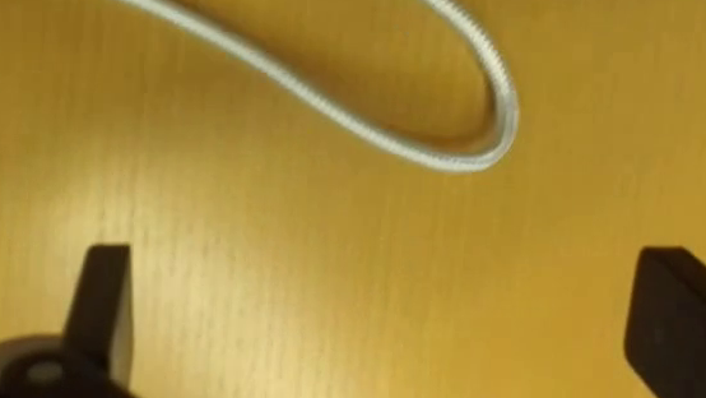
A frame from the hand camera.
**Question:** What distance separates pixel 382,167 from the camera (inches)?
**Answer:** 12.3

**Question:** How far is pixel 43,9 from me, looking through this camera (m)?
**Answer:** 0.259

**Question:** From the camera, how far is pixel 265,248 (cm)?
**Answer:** 30.2

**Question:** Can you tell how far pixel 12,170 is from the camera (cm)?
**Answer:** 26.4

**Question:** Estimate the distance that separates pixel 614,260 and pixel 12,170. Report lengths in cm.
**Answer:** 21.5

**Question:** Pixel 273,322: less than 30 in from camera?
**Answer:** Yep

